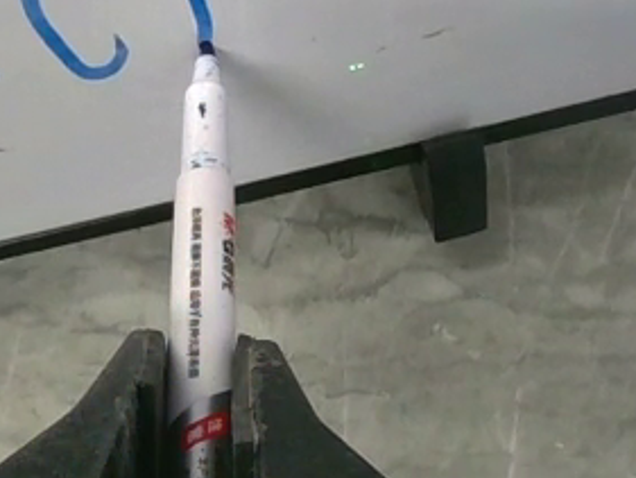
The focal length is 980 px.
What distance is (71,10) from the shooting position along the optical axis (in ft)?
0.553

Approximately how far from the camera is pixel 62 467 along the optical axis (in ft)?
0.308

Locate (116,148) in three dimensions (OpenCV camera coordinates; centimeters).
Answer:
(-4.1, -1.8, 19.6)

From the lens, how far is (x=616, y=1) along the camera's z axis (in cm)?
19.2

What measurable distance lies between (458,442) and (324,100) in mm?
99

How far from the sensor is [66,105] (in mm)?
185

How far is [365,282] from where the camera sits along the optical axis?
9.73 inches

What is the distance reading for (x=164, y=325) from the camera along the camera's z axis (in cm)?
24.4

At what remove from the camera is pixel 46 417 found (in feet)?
0.789

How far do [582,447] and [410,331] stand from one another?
0.170 ft

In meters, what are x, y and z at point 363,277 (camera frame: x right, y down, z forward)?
(0.011, 0.010, 0.247)

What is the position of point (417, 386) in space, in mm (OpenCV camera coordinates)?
(24, 37, 247)

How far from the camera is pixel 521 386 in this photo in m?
0.249

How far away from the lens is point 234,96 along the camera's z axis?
192 mm
